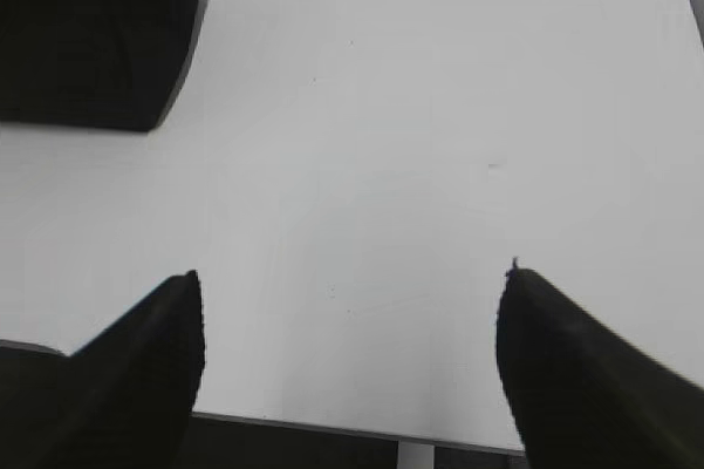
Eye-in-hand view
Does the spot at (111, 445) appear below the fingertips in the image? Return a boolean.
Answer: true
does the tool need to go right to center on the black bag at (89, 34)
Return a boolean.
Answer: false
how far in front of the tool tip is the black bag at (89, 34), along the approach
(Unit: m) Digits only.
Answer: 0.240
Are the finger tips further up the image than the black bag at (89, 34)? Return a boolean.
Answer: false
